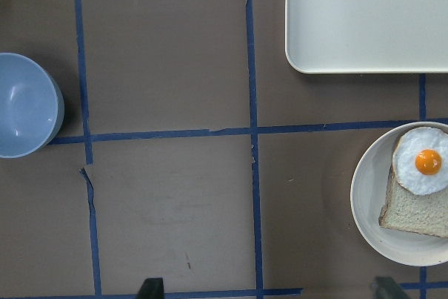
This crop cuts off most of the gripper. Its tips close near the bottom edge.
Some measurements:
Q: Lateral offset direction of the plate at column 410, row 248 relative to the TCP: left or right?
A: right
Q: Looking at this frame, how far are the fingertips from the egg at column 426, row 159 (inches)? Number only.
A: 15.1
Q: Does the TCP fall short of the plate at column 410, row 248 after 20 inches along its heading? Reply YES or NO.
A: NO
